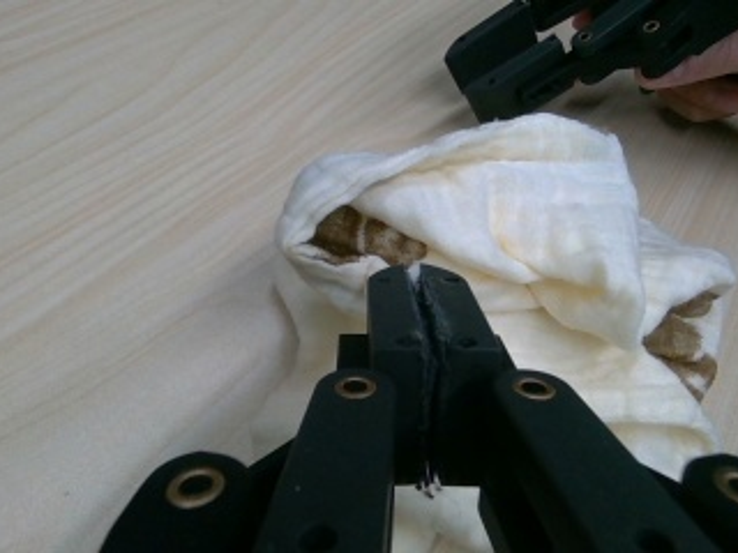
<question>From the camera, how far is the spot at pixel (252, 438)?
Options: 307 millimeters | 146 millimeters</question>
<answer>146 millimeters</answer>
<question>Give the depth of the spot at pixel (222, 397) relative to the camera.
Options: 347 millimeters | 100 millimeters | 229 millimeters | 151 millimeters</question>
<answer>151 millimeters</answer>
<question>What distance is the spot at pixel (593, 28) from the camera at?
Options: 135 millimeters | 191 millimeters</question>
<answer>191 millimeters</answer>
<question>Is the spot at pixel (697, 63) more distant from the camera than 94 millimeters?
Options: No | Yes</question>
<answer>Yes</answer>
